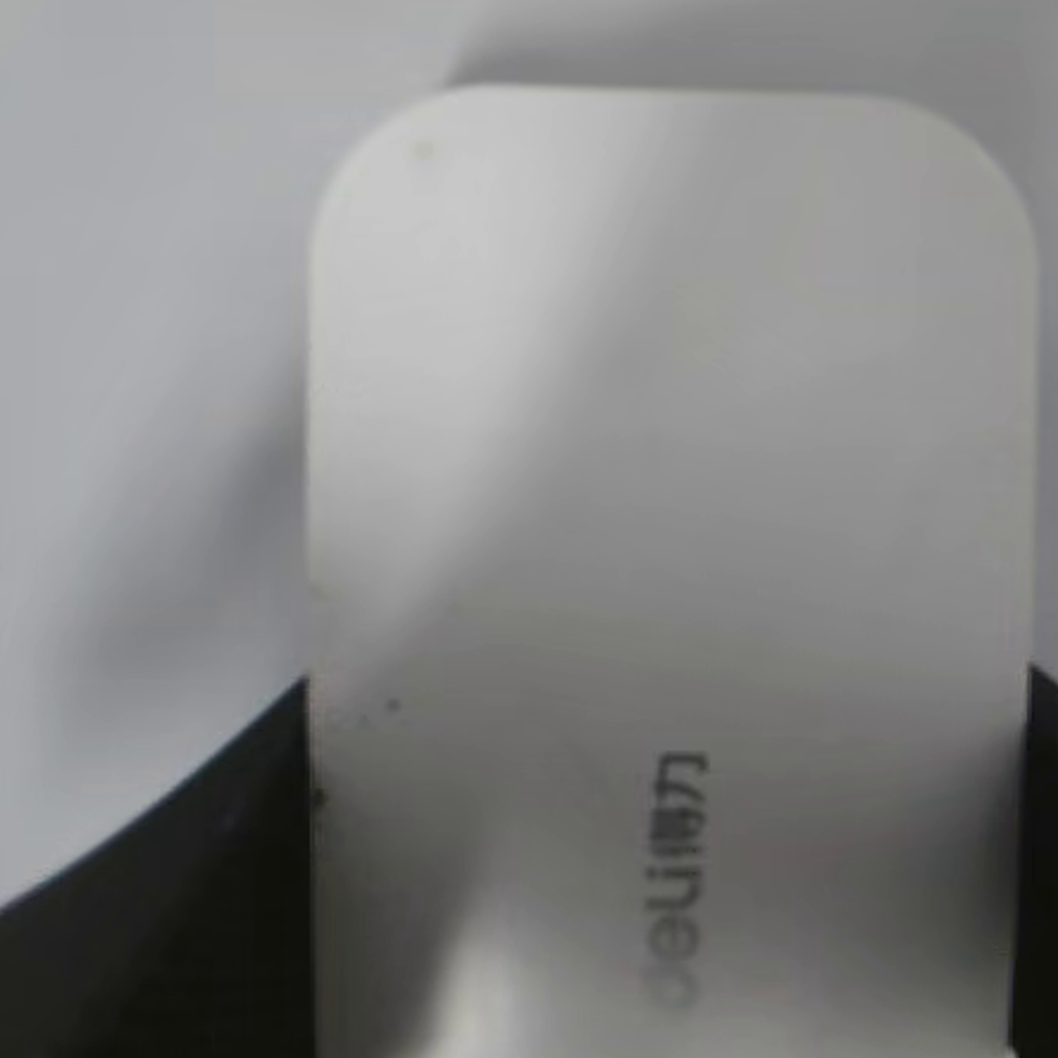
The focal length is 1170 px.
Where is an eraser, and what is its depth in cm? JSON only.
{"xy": [673, 446], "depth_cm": 9.5}
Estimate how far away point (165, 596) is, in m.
0.129
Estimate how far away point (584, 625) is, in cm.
9.6
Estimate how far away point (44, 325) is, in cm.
12.4
